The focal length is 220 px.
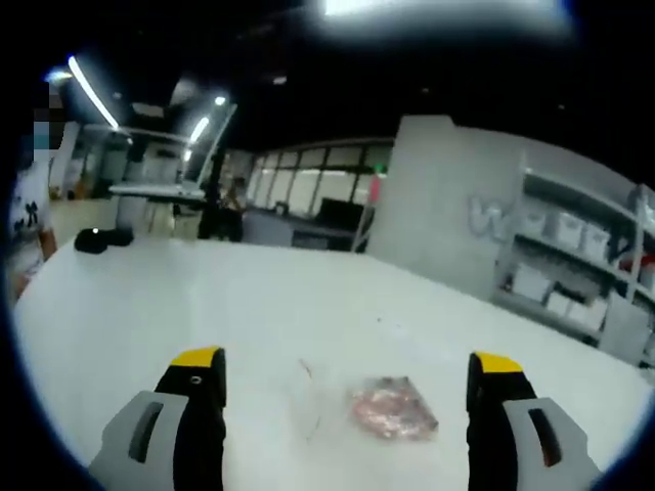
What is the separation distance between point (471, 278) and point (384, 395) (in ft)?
7.293

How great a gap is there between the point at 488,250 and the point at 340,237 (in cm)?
172.4

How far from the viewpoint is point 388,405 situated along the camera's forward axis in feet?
0.506

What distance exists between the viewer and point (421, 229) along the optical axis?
236.7 centimetres

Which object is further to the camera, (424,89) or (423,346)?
(424,89)

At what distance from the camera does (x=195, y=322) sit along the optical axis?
213 millimetres

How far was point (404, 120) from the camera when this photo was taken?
2.568 meters

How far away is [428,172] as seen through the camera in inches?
92.71

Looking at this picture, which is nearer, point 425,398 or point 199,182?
point 425,398

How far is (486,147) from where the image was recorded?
74.96 inches

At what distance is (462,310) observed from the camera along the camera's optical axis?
56.3 centimetres

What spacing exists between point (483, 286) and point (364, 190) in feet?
7.723

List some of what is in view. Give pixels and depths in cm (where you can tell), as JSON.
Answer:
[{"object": "white table", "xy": [205, 308], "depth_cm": 25.0}, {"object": "clear resealable bag", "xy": [364, 406]}]

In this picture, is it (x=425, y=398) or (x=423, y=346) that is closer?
(x=425, y=398)

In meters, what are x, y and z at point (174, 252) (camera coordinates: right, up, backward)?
(-0.387, 0.001, -0.399)

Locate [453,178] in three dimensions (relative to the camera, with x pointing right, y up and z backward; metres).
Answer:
(1.306, 0.852, -2.155)

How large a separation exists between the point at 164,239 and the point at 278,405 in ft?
1.822

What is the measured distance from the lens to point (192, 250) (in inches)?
18.12
